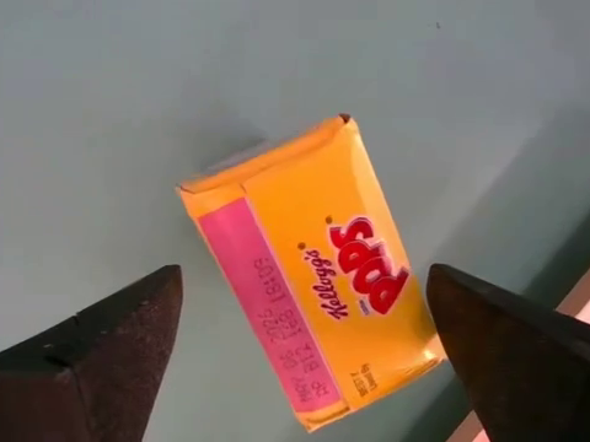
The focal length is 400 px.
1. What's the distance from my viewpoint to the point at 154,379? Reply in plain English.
The point at 154,379 lies at roughly 87 millimeters from the camera.
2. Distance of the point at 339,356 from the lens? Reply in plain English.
In camera coordinates, the point at 339,356 has a depth of 99 millimeters.
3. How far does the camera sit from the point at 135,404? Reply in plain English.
The camera depth at the point at 135,404 is 77 millimeters.
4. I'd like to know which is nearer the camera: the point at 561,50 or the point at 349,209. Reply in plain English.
Depth-wise, of the point at 561,50 and the point at 349,209, the nearer is the point at 349,209.
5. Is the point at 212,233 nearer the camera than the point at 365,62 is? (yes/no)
yes
